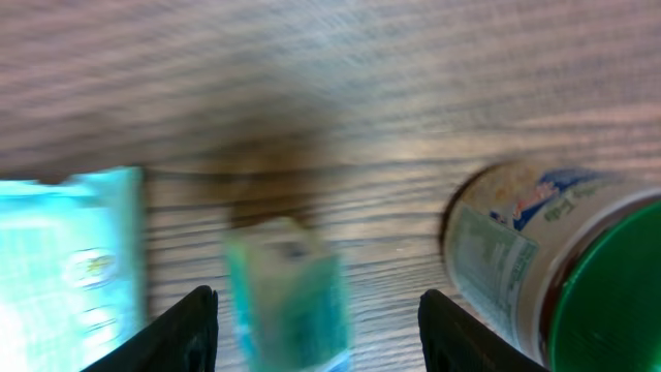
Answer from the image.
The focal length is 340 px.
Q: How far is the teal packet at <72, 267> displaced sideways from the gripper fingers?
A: left by 7.5 cm
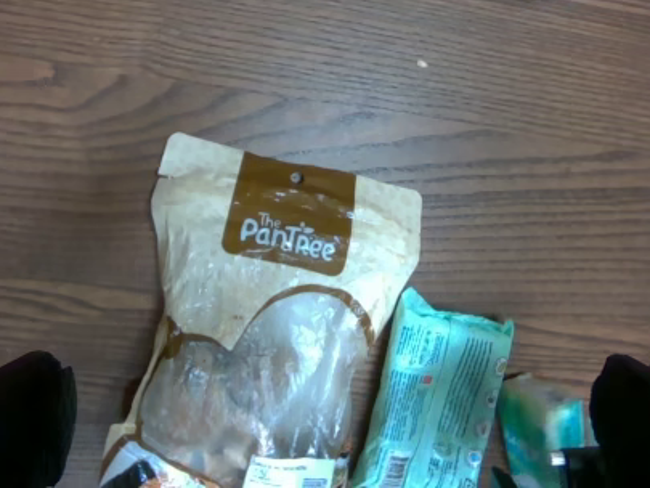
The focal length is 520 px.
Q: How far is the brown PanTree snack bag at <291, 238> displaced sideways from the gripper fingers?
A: left by 1.4 cm
